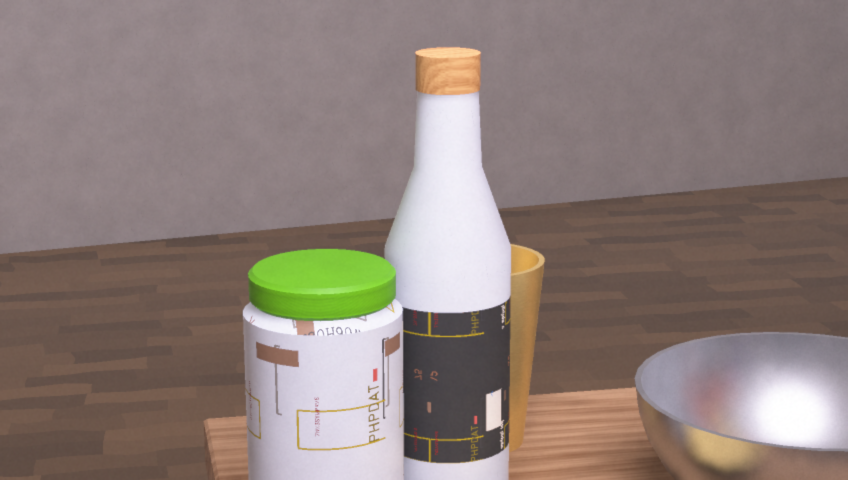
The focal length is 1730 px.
Which is the more faraway one, the spot at (749,304) or the bottle at (452,284)? Reply in plain English.
Answer:
The spot at (749,304) is the more distant one.
Which is the more faraway one, the jar at (324,367) or the spot at (62,96)? Reply in plain English.
Answer:
The spot at (62,96) is the more distant one.
Which is the more faraway one, the spot at (82,455) or the spot at (843,97)? Reply in plain English.
Answer:
The spot at (843,97) is the more distant one.
Which is the more faraway one, the spot at (659,138) or the spot at (539,264)? Reply in plain English.
Answer:
The spot at (659,138) is the more distant one.
Please estimate how far the jar at (324,367) lies from the bottle at (452,284). In metres, please. Reply in plain English.
Answer:
Estimated: 0.08 metres.
Kindly provide the distance between the spot at (82,455) and the spot at (843,97). In metres, please. Reply in plain English.
Answer:
Close to 2.41 metres.
